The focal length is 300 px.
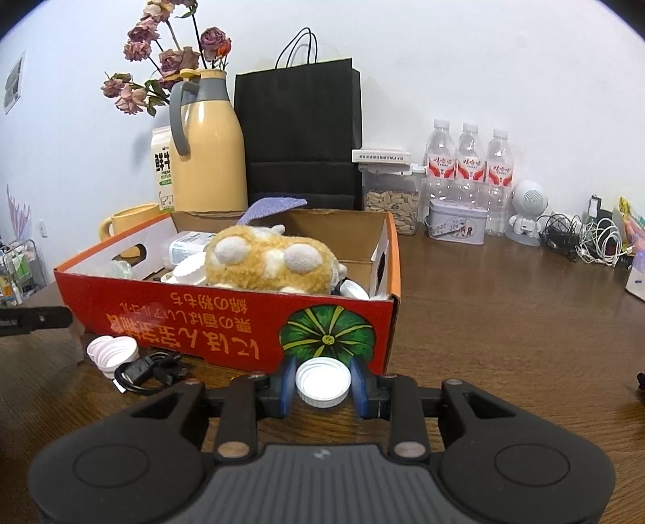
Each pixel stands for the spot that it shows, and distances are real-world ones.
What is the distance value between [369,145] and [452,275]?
371 mm

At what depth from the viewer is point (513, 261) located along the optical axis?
0.42 metres

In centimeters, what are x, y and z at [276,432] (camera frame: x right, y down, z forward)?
(-2.7, 8.4, 16.4)

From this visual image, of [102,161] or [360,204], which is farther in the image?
[102,161]

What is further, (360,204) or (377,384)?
(360,204)

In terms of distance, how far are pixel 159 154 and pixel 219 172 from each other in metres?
0.21

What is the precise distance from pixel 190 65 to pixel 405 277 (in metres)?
0.55

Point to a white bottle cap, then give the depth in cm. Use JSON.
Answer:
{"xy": [323, 383], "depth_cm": 12.3}

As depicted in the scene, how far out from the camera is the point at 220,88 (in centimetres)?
40.7

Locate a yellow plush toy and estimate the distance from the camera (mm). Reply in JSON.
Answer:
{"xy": [270, 262], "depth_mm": 205}

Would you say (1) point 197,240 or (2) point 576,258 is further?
(2) point 576,258

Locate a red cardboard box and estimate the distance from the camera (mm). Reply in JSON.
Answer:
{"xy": [202, 319], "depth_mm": 191}

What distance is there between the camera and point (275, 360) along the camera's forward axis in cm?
19.6

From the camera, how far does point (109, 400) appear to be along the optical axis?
0.17 metres

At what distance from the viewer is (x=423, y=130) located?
1.757 feet

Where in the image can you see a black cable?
(149, 373)

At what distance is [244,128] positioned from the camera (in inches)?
20.91

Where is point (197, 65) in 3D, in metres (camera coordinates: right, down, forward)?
(-0.249, -0.449, 0.431)

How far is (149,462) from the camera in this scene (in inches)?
1.80

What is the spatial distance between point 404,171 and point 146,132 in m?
0.75

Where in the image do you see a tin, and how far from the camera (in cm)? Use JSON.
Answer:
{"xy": [456, 226], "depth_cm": 47.7}

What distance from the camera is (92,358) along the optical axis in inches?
7.93

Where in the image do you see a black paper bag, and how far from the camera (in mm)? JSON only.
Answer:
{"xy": [298, 137], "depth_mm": 509}
